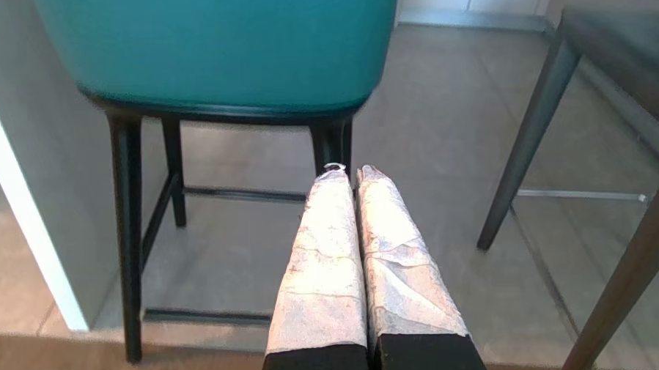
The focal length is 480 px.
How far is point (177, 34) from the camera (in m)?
0.455
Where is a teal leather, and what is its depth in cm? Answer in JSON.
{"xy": [218, 22], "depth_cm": 44.2}
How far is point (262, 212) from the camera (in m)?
1.220
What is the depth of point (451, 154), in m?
1.472
